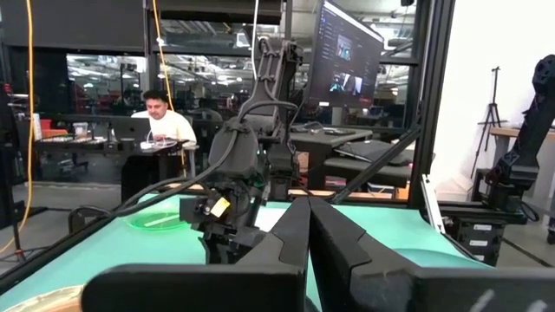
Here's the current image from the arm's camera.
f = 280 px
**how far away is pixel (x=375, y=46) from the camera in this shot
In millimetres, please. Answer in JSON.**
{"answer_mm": 1428}

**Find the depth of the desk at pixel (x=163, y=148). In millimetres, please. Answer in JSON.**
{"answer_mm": 2188}

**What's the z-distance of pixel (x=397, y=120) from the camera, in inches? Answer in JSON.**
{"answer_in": 139.3}

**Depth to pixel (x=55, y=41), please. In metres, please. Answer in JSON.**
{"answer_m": 3.013}

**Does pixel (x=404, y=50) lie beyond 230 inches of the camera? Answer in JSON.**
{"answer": false}

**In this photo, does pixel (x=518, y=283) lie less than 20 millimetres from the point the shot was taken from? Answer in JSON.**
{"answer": false}

